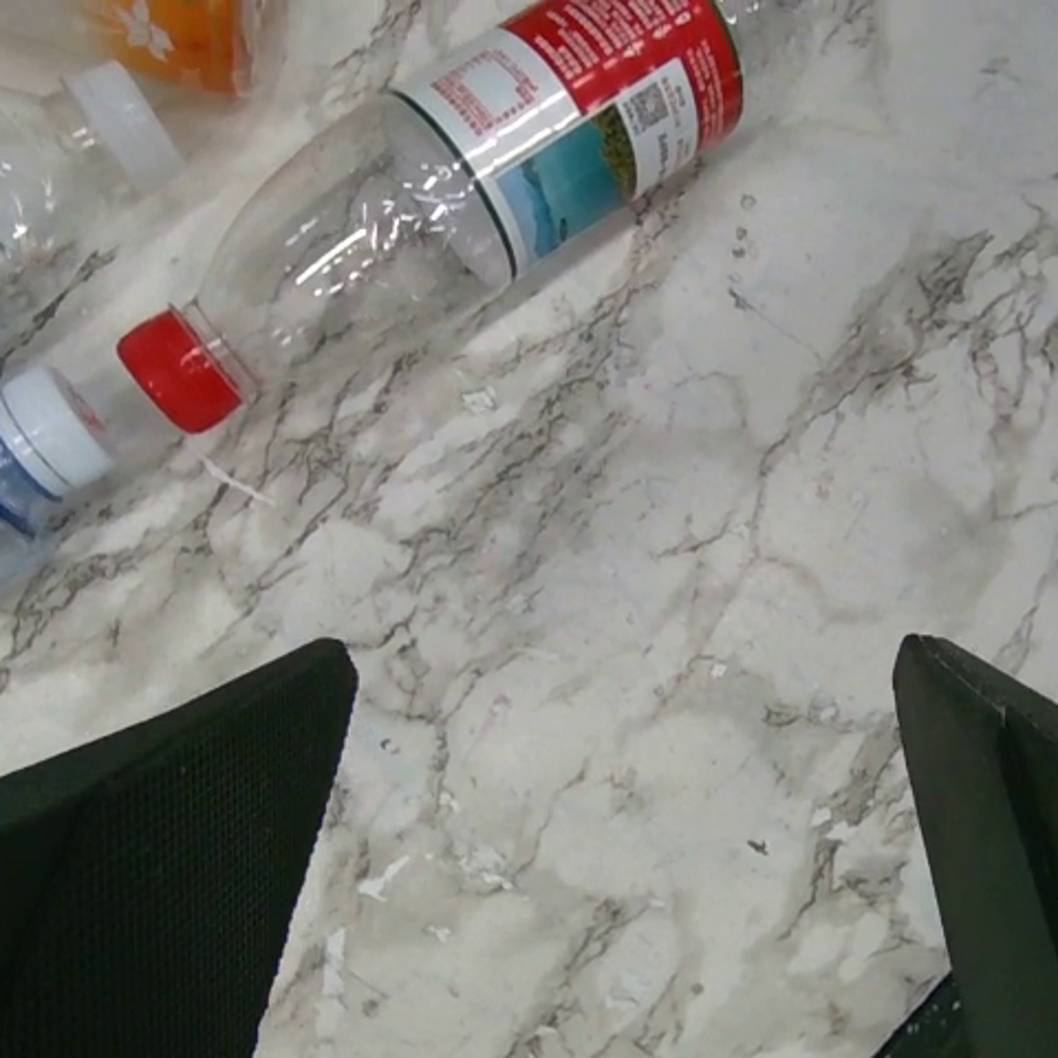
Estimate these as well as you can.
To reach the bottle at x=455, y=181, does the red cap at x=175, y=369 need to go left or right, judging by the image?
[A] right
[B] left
A
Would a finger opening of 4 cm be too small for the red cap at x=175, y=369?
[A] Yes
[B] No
B
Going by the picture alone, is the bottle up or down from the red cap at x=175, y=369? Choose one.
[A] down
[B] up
B
